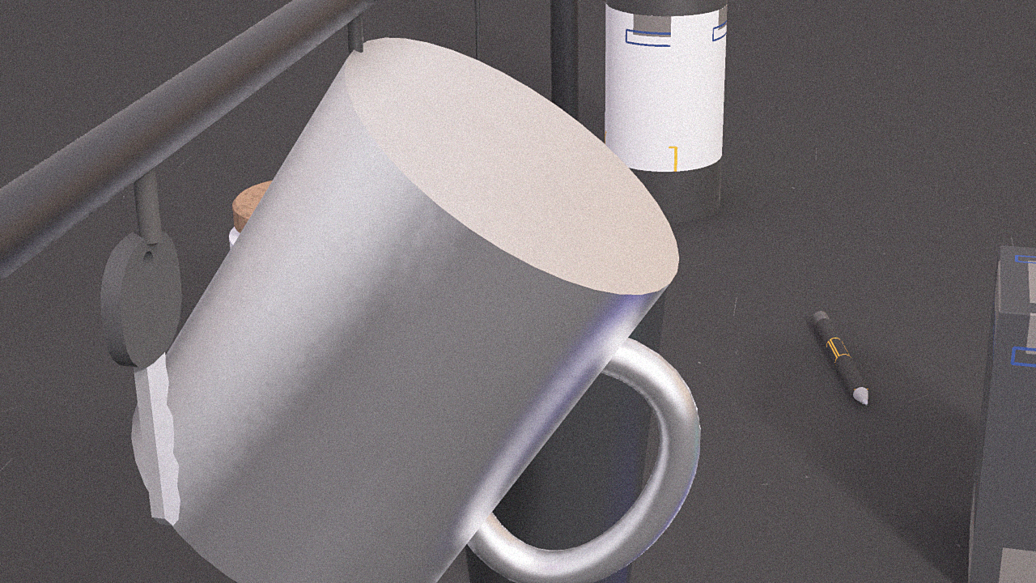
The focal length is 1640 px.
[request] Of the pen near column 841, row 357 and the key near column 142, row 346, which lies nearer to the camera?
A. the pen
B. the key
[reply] B. the key
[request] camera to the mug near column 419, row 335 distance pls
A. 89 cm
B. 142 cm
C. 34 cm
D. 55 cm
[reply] C. 34 cm
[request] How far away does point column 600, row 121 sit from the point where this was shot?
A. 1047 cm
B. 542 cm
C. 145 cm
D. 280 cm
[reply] C. 145 cm
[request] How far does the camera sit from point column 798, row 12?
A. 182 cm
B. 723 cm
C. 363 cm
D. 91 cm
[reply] A. 182 cm
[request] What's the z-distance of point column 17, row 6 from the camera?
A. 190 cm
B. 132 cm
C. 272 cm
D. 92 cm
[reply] A. 190 cm
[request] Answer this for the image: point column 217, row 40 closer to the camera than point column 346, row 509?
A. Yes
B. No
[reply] B. No
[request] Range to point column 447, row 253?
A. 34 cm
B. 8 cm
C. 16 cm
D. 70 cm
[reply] A. 34 cm
